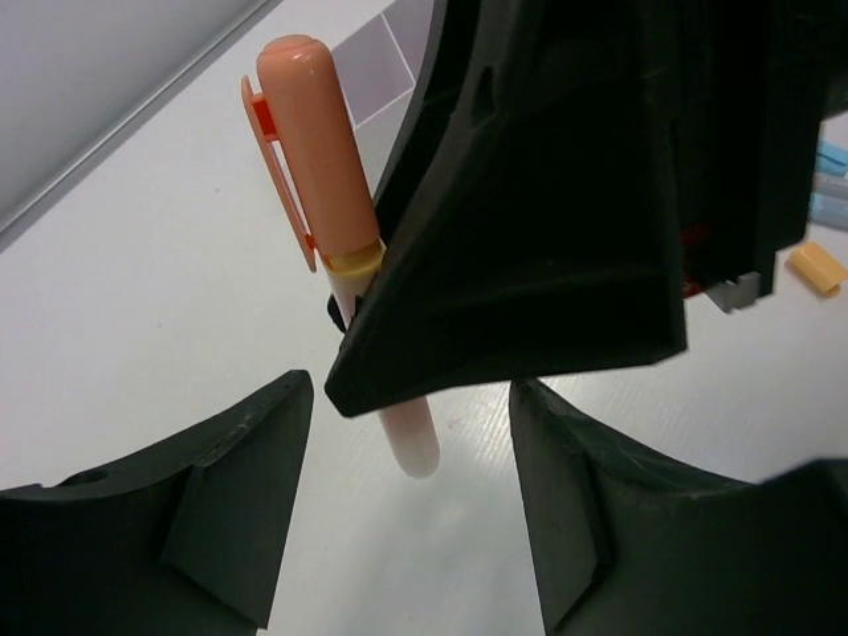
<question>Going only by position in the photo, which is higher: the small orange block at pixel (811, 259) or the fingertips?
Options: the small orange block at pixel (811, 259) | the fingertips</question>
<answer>the small orange block at pixel (811, 259)</answer>
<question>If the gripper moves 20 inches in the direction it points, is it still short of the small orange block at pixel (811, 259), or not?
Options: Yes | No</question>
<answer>No</answer>
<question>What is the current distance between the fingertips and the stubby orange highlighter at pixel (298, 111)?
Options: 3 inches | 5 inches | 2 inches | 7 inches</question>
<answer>3 inches</answer>
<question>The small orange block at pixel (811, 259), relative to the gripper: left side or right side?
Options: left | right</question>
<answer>right</answer>
